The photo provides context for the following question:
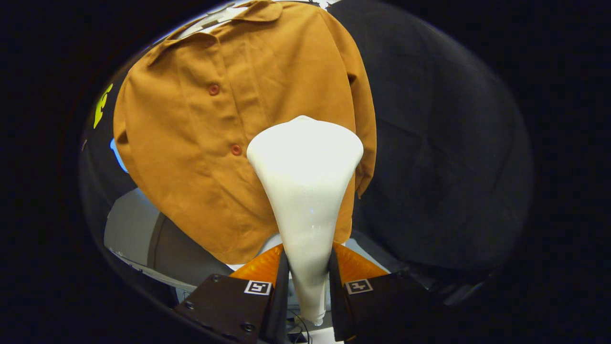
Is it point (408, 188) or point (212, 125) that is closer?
point (212, 125)

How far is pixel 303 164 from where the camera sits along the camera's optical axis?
4.42 inches

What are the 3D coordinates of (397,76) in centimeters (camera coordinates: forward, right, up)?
(36.6, 31.2, 41.2)

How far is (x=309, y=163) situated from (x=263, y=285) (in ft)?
0.319

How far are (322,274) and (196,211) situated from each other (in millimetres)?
208

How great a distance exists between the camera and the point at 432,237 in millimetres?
526

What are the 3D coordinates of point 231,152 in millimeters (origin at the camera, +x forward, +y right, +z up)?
(180, -99, 38)

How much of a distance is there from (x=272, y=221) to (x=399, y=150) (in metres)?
0.539

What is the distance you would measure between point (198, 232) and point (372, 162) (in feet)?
1.166

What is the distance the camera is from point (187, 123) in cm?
14.1

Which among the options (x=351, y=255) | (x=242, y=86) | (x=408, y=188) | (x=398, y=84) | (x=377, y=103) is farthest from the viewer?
(x=408, y=188)

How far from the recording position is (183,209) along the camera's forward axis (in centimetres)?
18.0

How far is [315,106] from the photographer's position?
0.599 feet

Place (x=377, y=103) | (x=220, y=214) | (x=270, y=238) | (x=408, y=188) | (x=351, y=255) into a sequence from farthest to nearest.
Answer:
(x=408, y=188) > (x=377, y=103) > (x=270, y=238) > (x=220, y=214) > (x=351, y=255)

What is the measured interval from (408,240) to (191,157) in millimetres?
964

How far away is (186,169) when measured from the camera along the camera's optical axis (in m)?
0.168

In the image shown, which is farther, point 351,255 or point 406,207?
point 406,207

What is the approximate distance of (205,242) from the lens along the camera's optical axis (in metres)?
0.211

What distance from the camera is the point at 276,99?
6.54 inches

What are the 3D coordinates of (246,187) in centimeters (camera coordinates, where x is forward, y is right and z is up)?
(20.3, -8.7, -1.5)

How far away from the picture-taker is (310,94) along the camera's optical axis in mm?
173

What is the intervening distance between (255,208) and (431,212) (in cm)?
68.1

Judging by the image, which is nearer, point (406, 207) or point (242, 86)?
point (242, 86)
